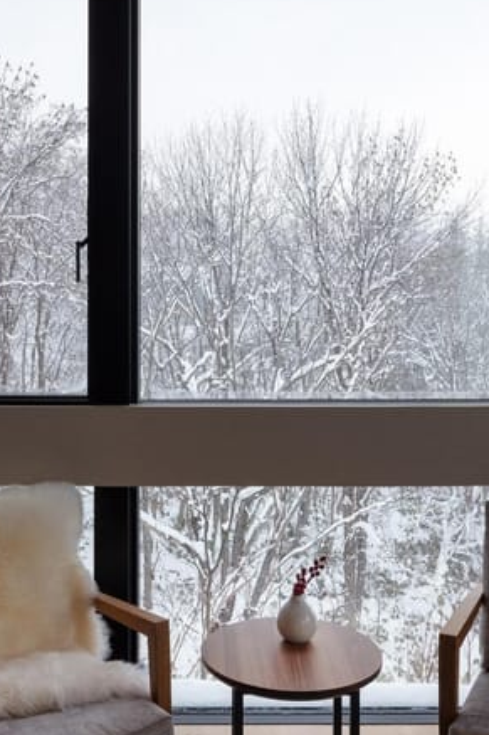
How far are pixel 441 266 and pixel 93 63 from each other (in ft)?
4.42

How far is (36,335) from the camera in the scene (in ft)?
8.84

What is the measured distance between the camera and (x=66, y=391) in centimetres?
270

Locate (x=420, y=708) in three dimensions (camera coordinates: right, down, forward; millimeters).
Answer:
(611, 1181, 2854)

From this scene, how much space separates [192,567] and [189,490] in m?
0.27

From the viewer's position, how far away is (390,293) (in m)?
2.73

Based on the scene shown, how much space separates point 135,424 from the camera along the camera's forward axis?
2.61m

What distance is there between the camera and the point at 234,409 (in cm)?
263

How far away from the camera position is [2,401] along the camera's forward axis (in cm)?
267

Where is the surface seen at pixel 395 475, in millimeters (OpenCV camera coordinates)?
(491, 348, 2644)

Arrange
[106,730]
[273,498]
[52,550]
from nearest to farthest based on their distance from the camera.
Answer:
1. [106,730]
2. [52,550]
3. [273,498]

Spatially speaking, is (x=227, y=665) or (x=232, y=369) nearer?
(x=227, y=665)

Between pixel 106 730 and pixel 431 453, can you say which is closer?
pixel 106 730

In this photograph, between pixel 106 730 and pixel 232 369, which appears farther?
pixel 232 369

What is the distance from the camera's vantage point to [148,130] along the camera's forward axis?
270 cm

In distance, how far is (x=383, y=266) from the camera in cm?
273

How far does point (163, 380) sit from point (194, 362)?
12 cm

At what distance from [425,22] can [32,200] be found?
1.47 meters

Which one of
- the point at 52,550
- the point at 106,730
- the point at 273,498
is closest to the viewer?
the point at 106,730

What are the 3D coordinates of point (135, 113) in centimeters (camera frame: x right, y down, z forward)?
(-37, -86, 269)

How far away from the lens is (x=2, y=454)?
8.54 feet

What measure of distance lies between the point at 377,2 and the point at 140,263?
47.6 inches

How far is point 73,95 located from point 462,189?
1.36 metres
